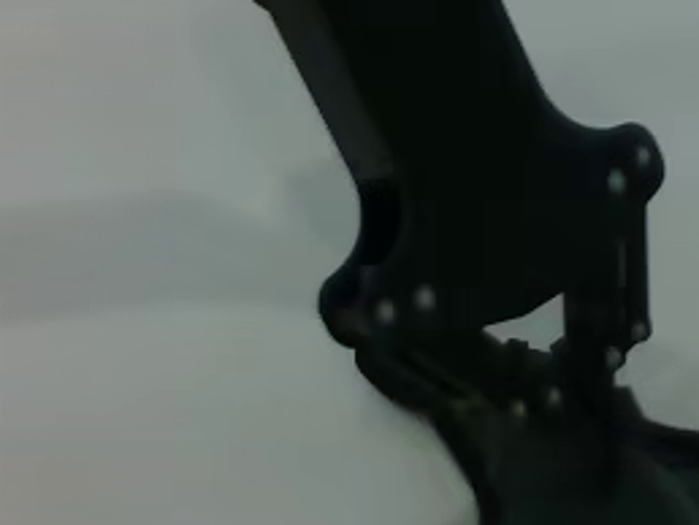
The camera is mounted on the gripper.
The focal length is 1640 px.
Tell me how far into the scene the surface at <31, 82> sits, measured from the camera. 62.4 cm
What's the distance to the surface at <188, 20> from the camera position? 66.0 cm
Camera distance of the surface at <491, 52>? 34.3 cm
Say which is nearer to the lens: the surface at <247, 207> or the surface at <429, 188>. the surface at <429, 188>
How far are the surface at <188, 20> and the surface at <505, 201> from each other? 33.6 cm
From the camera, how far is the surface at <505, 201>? 34.8 cm
